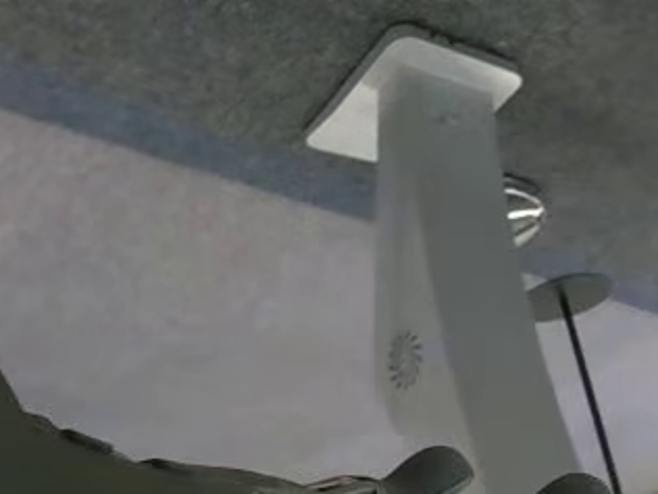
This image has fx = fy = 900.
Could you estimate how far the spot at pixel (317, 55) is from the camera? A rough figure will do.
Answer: 1.6 metres
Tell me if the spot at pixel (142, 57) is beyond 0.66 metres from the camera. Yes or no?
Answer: yes
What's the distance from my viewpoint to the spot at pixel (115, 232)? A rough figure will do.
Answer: 2.0 metres
